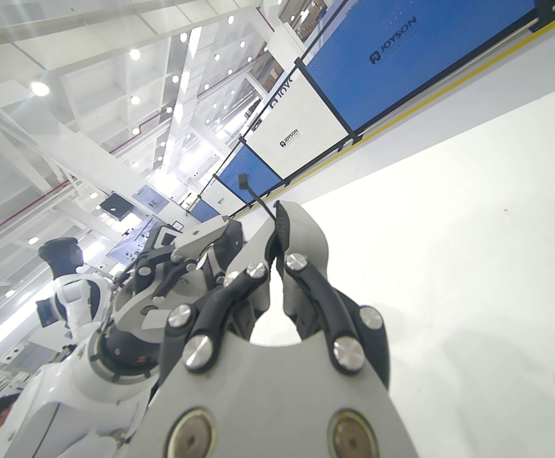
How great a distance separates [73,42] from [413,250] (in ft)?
23.088

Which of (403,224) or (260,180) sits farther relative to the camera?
(260,180)

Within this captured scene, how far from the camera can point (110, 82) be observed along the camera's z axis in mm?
5303

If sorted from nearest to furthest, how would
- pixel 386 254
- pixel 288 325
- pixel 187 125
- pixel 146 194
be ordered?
pixel 386 254, pixel 288 325, pixel 146 194, pixel 187 125

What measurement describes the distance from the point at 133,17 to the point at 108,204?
184.88 inches

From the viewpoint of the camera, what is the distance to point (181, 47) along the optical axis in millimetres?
6303

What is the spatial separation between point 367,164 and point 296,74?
1253mm

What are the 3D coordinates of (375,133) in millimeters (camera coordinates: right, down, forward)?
(1027, -929, 2093)

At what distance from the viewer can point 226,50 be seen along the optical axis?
7129 mm

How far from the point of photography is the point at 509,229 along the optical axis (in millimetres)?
233

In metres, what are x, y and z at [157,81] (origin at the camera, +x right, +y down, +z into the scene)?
(-3.904, -4.415, 6.126)

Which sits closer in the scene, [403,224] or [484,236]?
[484,236]

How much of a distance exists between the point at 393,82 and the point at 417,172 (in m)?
2.053

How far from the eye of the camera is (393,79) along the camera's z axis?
1838mm

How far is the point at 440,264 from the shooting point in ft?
0.870

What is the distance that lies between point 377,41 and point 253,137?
174.0 centimetres

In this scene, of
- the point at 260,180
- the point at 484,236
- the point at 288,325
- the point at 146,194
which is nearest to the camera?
the point at 484,236

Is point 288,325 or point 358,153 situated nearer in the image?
point 288,325

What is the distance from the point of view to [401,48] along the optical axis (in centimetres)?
166.7

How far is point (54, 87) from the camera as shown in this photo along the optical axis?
4.294m

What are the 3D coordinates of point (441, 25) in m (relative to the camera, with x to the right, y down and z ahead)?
(1.238, -1.498, 1.492)

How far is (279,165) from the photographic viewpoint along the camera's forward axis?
10.111ft

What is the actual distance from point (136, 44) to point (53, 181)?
4.070 m
